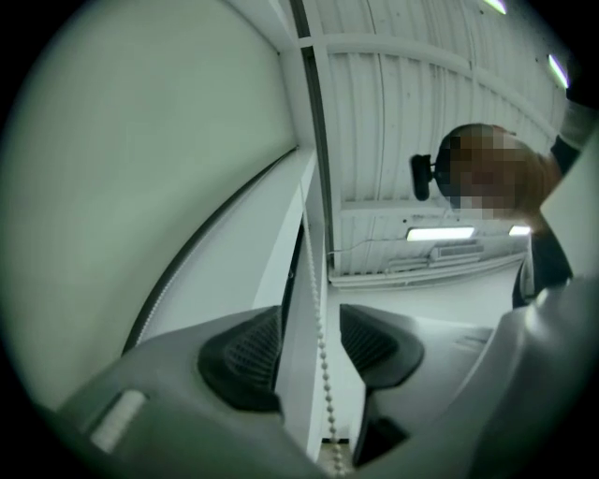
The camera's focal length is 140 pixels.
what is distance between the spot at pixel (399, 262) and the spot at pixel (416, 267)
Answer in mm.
approx 314 mm

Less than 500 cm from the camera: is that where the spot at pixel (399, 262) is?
Yep

